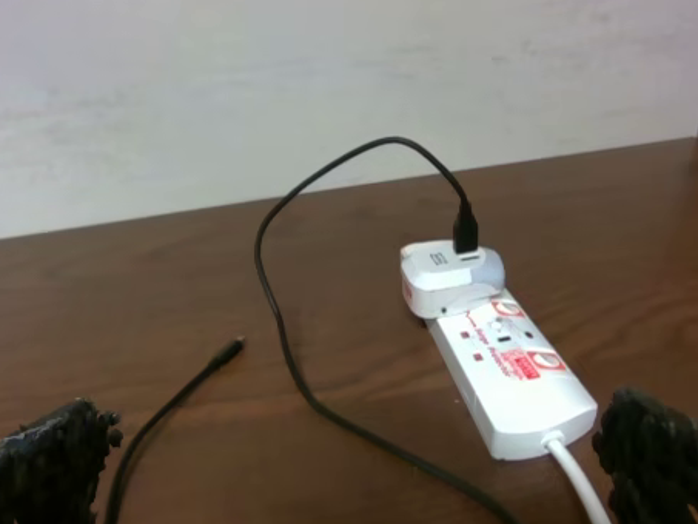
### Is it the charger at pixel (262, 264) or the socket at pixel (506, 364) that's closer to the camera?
the socket

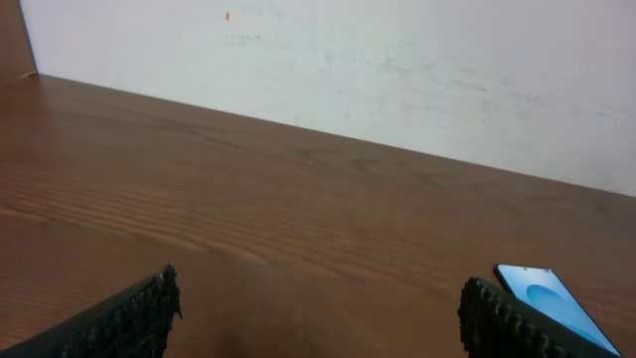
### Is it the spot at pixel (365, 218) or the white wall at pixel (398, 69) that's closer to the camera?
the spot at pixel (365, 218)

